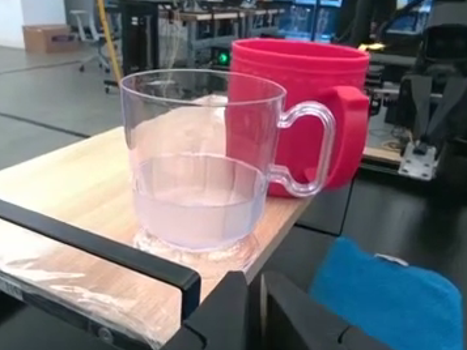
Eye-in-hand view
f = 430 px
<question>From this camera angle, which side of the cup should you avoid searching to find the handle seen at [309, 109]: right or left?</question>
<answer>left</answer>
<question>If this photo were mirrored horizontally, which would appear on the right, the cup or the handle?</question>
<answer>the cup</answer>
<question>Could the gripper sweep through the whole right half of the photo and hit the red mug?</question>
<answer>yes</answer>
